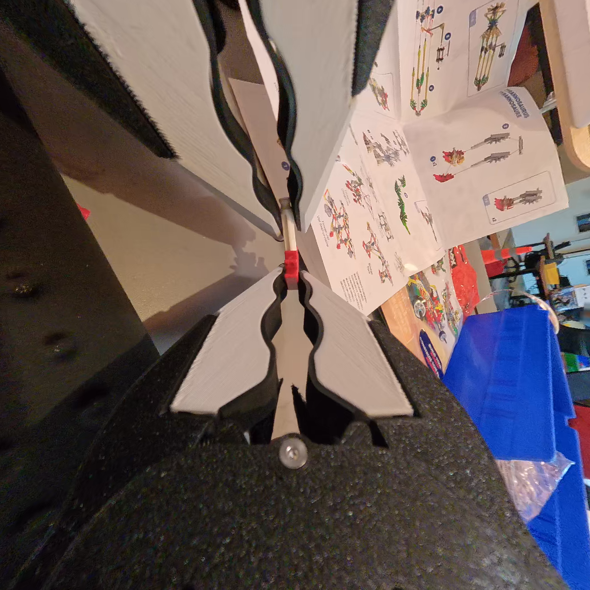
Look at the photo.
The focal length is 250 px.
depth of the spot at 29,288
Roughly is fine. 0.08 m
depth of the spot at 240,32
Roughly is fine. 0.18 m
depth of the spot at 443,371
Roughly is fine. 0.29 m
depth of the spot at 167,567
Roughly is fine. 0.04 m
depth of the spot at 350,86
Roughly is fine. 0.07 m
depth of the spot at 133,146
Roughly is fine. 0.12 m
